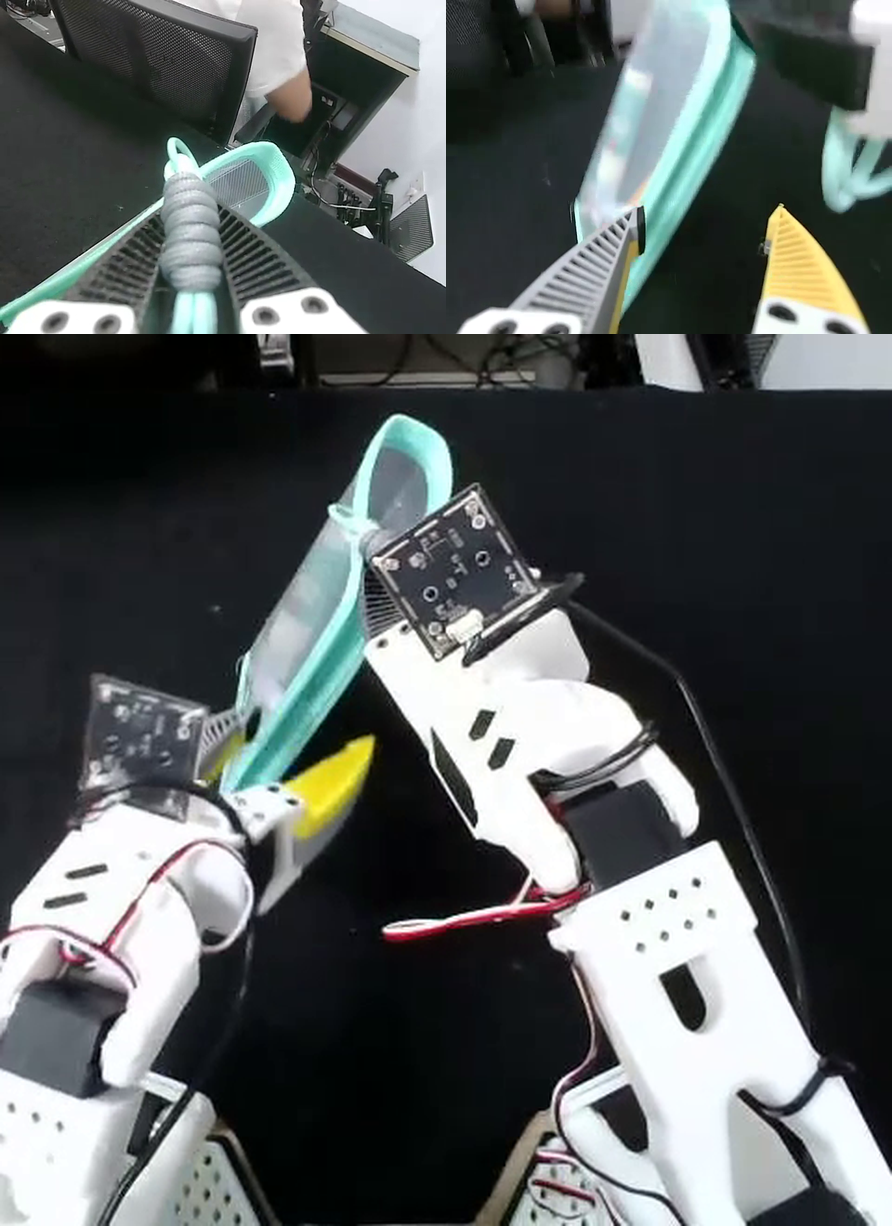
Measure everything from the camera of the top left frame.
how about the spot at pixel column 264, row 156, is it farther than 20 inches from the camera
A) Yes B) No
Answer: B)
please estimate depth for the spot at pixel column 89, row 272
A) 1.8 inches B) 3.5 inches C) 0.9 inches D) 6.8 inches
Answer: B)
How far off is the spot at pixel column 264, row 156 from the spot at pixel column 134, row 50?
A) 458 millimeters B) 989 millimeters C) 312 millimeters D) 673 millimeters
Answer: A)
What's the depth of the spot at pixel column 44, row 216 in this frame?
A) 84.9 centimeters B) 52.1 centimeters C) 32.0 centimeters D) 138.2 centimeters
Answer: C)
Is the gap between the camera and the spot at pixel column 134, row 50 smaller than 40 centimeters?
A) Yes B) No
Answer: B)
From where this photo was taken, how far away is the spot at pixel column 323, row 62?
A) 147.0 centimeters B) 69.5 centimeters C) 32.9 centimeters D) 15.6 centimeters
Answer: A)
